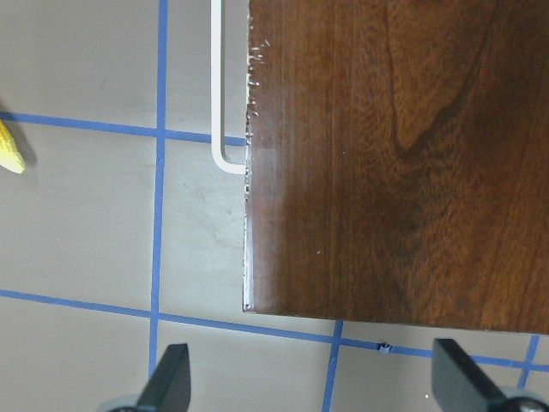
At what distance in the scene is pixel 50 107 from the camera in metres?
0.476

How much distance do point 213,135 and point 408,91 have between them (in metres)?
0.147

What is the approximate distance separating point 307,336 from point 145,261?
0.230 meters

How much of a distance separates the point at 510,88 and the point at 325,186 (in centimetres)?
12.1

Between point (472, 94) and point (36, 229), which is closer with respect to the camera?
point (472, 94)

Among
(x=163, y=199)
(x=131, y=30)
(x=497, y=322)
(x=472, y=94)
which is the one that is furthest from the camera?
(x=163, y=199)

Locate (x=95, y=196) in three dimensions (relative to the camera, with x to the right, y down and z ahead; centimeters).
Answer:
(-23.1, -1.1, 49.9)

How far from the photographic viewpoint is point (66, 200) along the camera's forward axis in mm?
505

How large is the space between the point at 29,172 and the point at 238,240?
0.276 m

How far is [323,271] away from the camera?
0.872 feet

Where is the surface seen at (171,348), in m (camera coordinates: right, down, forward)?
(-0.037, 0.049, 0.136)

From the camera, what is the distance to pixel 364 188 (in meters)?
0.251

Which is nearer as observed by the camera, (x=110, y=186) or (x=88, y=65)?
(x=88, y=65)

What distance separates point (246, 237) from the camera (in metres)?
0.265

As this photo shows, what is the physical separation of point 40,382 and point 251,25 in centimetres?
60.5

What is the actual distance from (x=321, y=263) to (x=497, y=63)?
15.8cm

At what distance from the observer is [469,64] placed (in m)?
0.230

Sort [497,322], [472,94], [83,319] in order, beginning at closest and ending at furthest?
[472,94] < [497,322] < [83,319]

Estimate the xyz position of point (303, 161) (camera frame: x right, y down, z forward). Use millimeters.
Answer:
(13, -27, 250)

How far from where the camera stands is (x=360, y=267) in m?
0.263

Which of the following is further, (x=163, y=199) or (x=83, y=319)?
(x=83, y=319)

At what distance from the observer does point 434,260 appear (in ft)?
0.850

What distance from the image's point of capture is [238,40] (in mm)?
438
